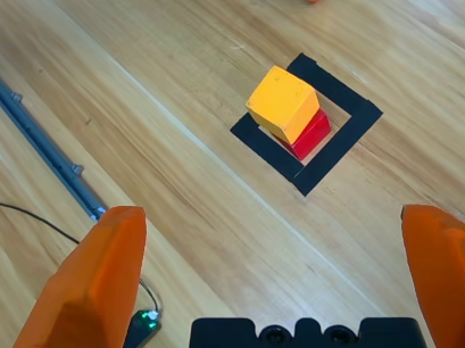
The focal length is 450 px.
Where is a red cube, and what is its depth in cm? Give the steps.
Position in the image: (316, 131)
Opposite edges: (290, 149), (325, 114)
Span in the image = √((325 − 290)² + (149 − 114)²) = 49 px
Actual span ≈ 4.2 cm
Depth = focal length × actual span ÷ span in the image = 450 × 4.2 ÷ 49 = 38.6 cm
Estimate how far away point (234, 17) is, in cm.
46.4
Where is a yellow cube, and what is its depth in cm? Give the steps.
Position in the image: (283, 105)
Opposite edges: (259, 86), (309, 122)
Span in the image = √((309 − 259)² + (122 − 86)²) = 62 px
Actual span ≈ 4.9 cm
Depth = focal length × actual span ÷ span in the image = 450 × 4.9 ÷ 62 = 35.6 cm
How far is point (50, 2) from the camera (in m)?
0.545
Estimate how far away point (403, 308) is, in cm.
35.7
